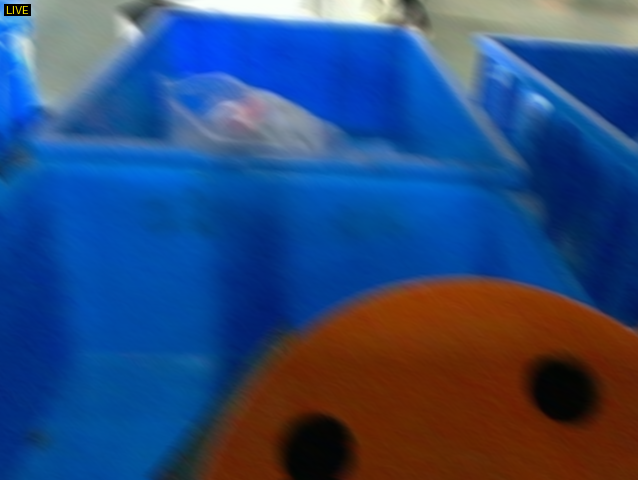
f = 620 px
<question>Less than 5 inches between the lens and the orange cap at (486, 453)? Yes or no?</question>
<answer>Yes.</answer>
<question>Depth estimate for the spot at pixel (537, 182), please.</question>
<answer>26.3 inches.</answer>
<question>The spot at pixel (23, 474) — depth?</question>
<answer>15.2 inches.</answer>
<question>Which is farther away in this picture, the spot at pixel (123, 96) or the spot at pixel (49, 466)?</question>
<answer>The spot at pixel (123, 96).</answer>
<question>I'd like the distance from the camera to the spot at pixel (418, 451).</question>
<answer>2.8 inches.</answer>
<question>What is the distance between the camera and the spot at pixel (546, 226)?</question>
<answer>24.7 inches.</answer>
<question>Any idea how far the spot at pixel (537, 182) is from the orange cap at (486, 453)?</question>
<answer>25.3 inches.</answer>
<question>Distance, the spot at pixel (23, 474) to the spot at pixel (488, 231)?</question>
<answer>13.0 inches.</answer>
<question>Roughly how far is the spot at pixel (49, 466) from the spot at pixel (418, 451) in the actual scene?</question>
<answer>15.1 inches.</answer>
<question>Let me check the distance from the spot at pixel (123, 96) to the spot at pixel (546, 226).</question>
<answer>17.3 inches.</answer>
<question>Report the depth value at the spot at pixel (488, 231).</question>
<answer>16.5 inches.</answer>
